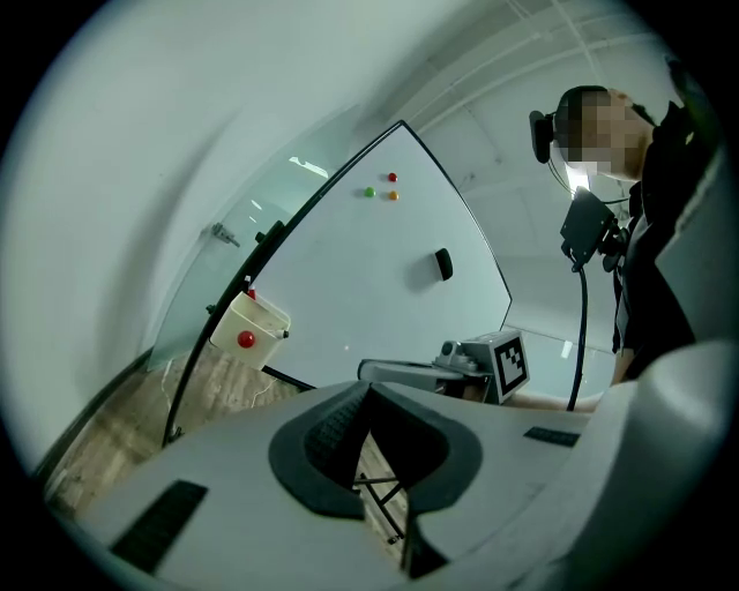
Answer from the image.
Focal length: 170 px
distance from the spot at pixel <359, 319> to the spot at pixel <501, 319>? Use cm. Answer in JSON.
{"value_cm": 92.7}
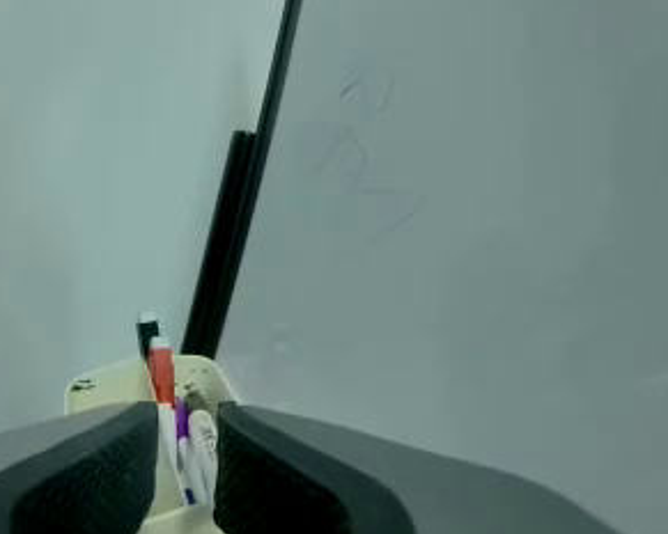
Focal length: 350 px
distance from the red marker at pixel <161, 372> to the spot at pixel <198, 129>? Use cm. Answer in JSON.
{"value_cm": 50.4}
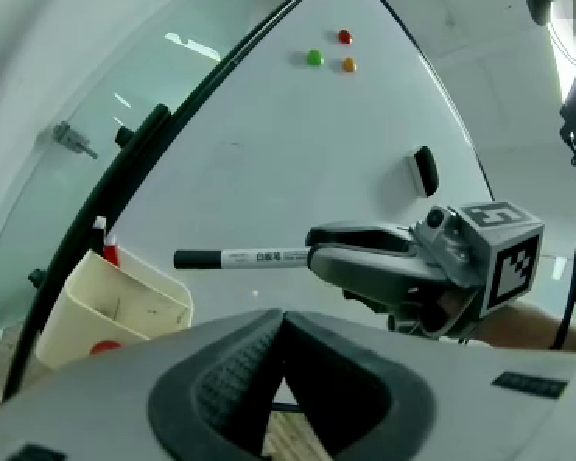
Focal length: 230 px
distance from the whiteboard marker at pixel <251, 256> to the cream pen box at pixel <122, 302>? Use cm. Answer in JSON.
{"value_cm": 14.4}
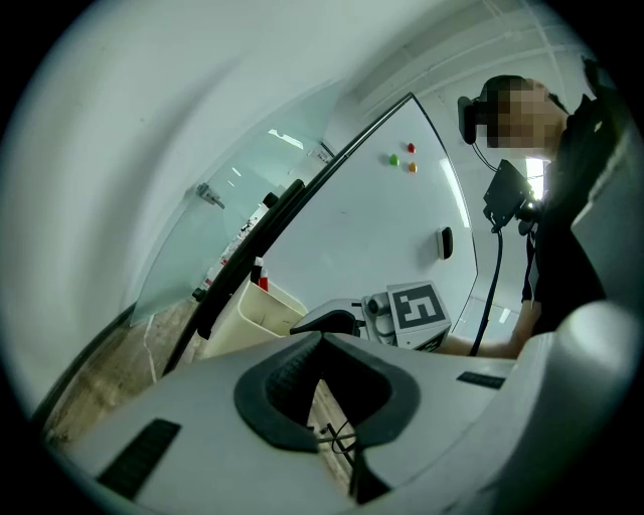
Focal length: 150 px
distance from the whiteboard at pixel <382, 221> to the dark eraser at pixel <445, 241>? Use cm. Answer in JSON.
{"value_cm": 28.5}
